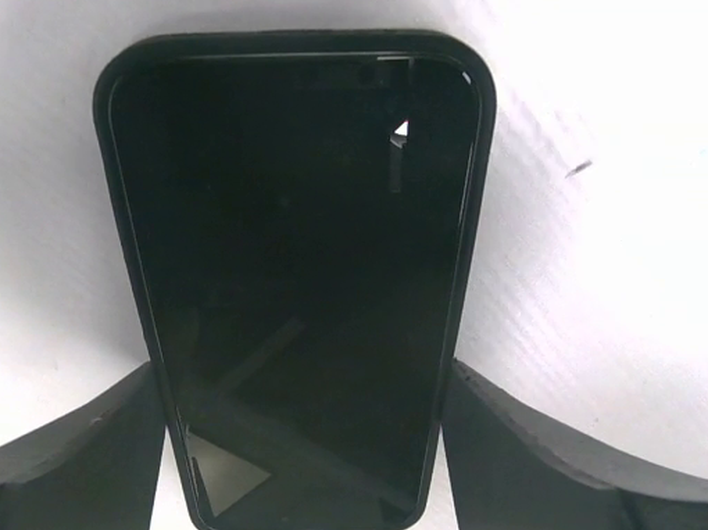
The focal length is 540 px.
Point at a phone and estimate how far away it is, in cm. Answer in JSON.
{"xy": [296, 175], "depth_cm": 10.9}
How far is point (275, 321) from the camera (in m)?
0.127
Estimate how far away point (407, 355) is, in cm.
13.4
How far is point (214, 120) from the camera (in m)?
0.103
